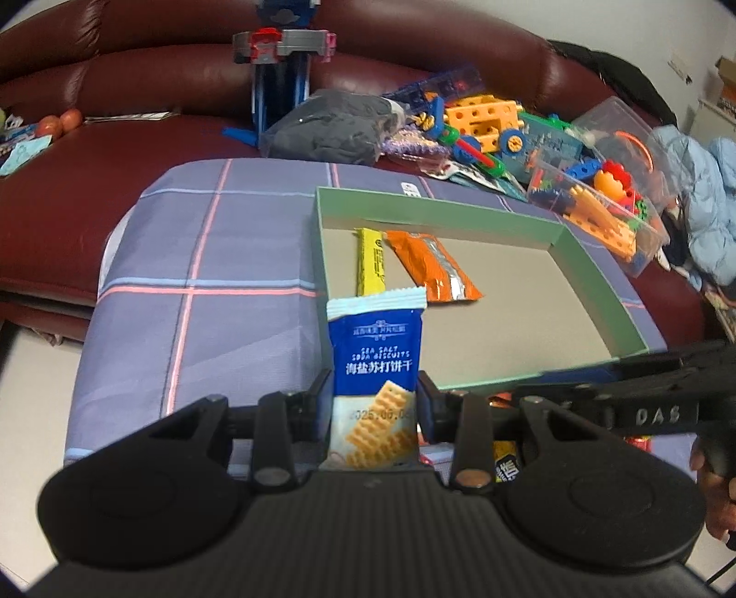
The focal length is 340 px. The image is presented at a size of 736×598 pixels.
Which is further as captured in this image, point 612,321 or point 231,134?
point 231,134

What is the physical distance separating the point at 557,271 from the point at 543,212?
0.21 m

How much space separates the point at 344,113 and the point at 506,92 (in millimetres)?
635

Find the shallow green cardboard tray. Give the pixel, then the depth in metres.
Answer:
(594, 295), 0.417 metres

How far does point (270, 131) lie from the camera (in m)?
0.54

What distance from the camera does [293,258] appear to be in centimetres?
35.7

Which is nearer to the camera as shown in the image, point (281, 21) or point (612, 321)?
point (612, 321)

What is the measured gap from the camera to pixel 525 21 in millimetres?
837

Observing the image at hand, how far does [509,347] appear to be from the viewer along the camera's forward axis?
346 millimetres

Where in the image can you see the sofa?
(115, 152)

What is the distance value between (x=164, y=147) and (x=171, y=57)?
1.300 feet

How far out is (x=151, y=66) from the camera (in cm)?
66.8

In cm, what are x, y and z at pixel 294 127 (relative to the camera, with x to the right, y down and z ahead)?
(-13.5, -29.1, 53.4)

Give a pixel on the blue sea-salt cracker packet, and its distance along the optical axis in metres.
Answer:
(375, 364), 0.142 metres

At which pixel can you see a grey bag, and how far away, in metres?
[336, 129], 0.521 metres

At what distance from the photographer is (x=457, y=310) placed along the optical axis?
36.1 centimetres

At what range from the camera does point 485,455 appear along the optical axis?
6.8 centimetres

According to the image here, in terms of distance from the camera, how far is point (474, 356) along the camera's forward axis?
32.5 centimetres

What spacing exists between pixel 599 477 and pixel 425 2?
1.09 m

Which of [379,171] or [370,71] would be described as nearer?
[379,171]

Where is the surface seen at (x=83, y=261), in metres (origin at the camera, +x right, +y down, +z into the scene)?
(-0.449, -0.053, 0.390)
